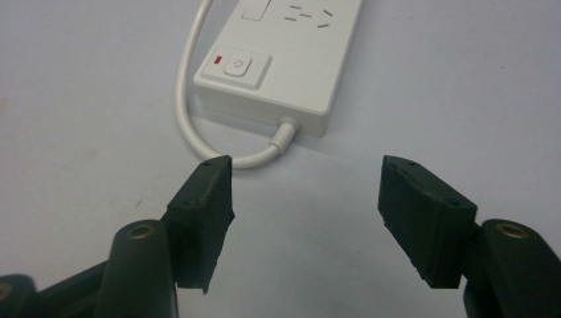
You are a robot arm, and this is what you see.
Operator: Before I do anything, I need to know how wide the power button at x=238, y=62 is.
Robot: 1.4 centimeters
Operator: How far off is the white power strip at x=267, y=76 from whoever took this picture?
Robot: 17.4 centimeters
Operator: Could you work out the distance between the power button at x=238, y=62 and the white power strip at x=267, y=76?
Robot: 2.0 centimeters
Operator: Give the depth of the power button at x=238, y=62 relative to the camera.
Robot: 17.6 centimeters
